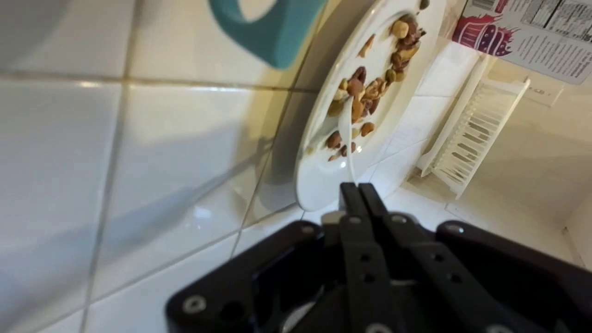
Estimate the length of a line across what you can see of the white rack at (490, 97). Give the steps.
Real span ≈ 30.3 cm
Opposite edges: (439, 178), (498, 81)
Span in pixels = √((498 − 439)² + (178 − 81)²) = 114 px
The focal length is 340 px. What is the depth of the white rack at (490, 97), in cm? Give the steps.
Depth = focal length × real span / span in pixels = 340 × 30.3 / 114 = 90.4 cm
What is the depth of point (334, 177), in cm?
33.1
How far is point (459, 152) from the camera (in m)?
1.069
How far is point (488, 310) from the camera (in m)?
0.074
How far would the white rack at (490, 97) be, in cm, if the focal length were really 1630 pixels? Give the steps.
Depth = focal length × real span / span in pixels = 1630 × 30.3 / 114 = 433.2 cm
